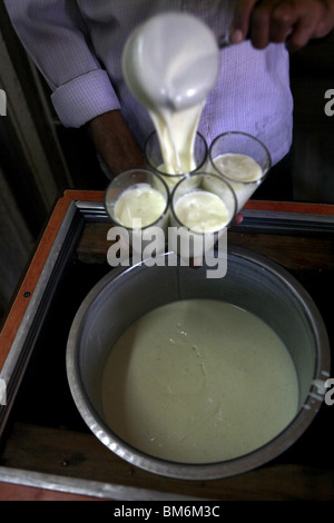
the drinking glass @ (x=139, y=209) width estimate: 7.7 cm
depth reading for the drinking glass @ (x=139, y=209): 90.2 cm
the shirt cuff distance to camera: 113.0 cm
